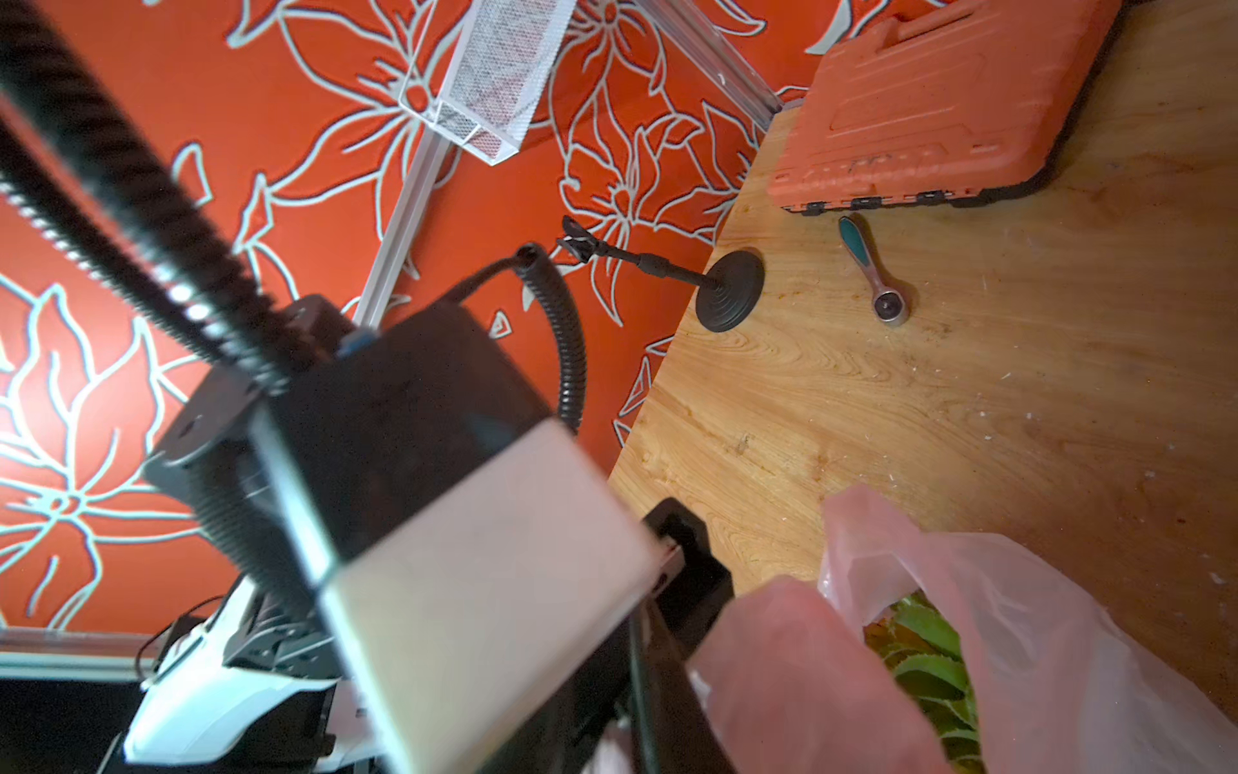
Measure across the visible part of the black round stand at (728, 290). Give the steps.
True size ≈ 7.4 cm
Endpoints: (711, 282), (756, 304)
Apparent size = √((756 − 711)² + (304 − 282)²) = 50 px
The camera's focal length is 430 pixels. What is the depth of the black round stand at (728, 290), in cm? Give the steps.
Distance from the camera = focal length × true size ÷ apparent size = 430 × 7.4 ÷ 50 = 63.6 cm
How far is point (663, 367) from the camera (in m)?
0.710
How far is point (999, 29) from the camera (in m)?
0.371
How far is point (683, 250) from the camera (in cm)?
74.6
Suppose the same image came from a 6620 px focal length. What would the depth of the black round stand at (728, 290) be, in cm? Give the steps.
Distance from the camera = focal length × true size ÷ apparent size = 6620 × 7.4 ÷ 50 = 979.8 cm
